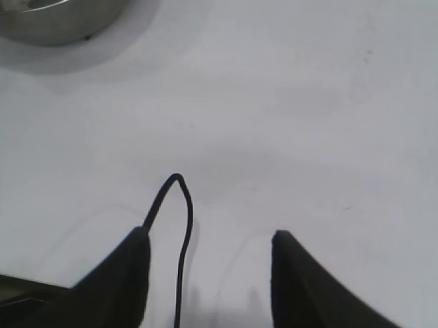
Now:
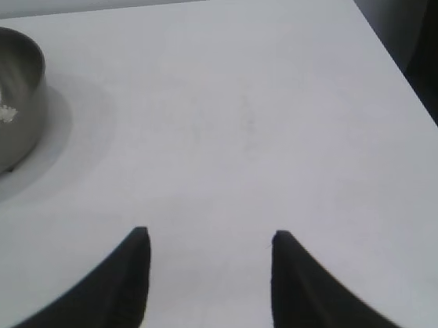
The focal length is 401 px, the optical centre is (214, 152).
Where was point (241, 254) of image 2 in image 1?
[312, 208]
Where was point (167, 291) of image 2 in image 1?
[224, 223]
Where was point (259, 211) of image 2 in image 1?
[345, 166]
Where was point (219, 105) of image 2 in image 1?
[333, 20]
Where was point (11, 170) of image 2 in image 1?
[88, 38]
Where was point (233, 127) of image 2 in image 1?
[342, 55]
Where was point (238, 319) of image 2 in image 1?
hidden
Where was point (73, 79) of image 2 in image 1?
out of view
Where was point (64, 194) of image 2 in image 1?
[138, 83]
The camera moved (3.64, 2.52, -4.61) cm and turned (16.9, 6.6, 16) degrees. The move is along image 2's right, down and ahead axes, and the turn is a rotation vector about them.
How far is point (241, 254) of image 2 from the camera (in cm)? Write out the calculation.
Same point in image 1: (312, 208)
Lens distortion: small
With the camera's turn undone = (312, 208) rotated by (-16.9, -6.6, -16) degrees = (299, 307)
Shift in x = 299 - 241 = 58 px
Pixels from centre = 299 - 214 = 85 px
Depth = (focal length × move right - pixels from centre × move ahead) / shift = (401 × 3.64 - 85 × (-4.61)) / 58 = (1459.64 - (-391.85)) / 58 = 1851.49 / 58 = 31.9 cm
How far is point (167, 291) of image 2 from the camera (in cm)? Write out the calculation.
Same point in image 1: (224, 223)
Lens distortion: small
With the camera's turn undone = (224, 223) rotated by (-16.9, -6.6, -16) degrees = (216, 355)
Shift in y = 355 - 291 = 64 px
Pixels from centre = 355 - 152 = 203 px
Depth = (focal length × move down - pixels from centre × move ahead) / shift = (401 × 2.52 - 203 × (-4.61)) / 64 = (1010.52 - (-935.83)) / 64 = 1946.35 / 64 = 30.4 cm
